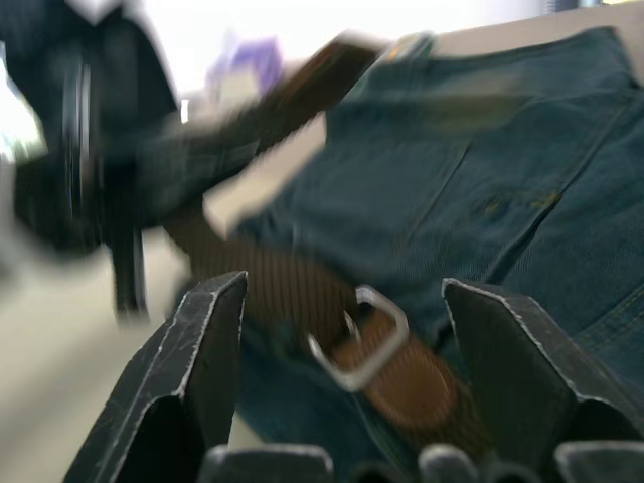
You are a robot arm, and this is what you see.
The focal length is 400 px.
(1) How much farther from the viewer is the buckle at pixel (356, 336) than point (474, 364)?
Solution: approx. 8.0 centimetres
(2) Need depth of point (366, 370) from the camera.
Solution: approx. 16.0 centimetres
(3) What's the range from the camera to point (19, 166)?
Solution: approx. 14.4 centimetres
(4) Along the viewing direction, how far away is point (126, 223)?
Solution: approx. 16.1 centimetres
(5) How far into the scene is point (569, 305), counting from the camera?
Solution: approx. 17.5 centimetres
